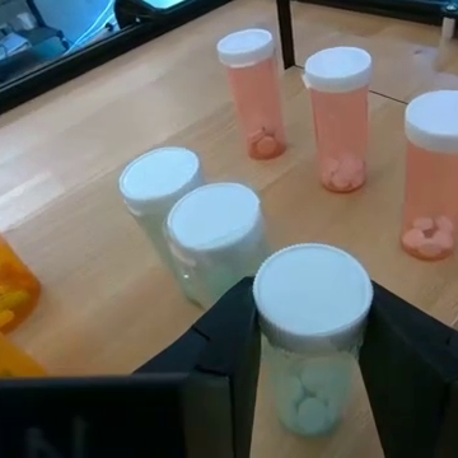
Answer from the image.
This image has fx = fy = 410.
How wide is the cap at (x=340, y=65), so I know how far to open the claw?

1.0 inches

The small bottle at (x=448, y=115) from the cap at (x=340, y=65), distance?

2.1 inches

